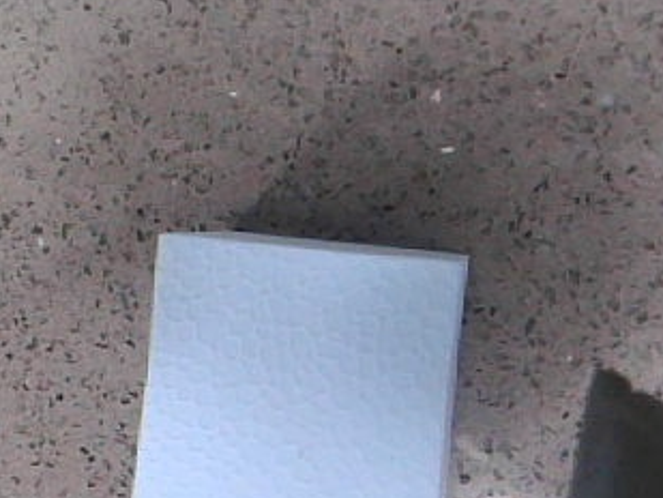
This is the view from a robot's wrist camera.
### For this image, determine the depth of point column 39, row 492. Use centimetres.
27 cm

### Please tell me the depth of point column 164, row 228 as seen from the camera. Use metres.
0.27 m

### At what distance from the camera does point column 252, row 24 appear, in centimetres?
26 cm

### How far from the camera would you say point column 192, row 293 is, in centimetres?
20 cm

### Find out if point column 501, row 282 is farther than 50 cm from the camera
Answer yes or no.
no

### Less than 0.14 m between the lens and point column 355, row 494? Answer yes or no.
no

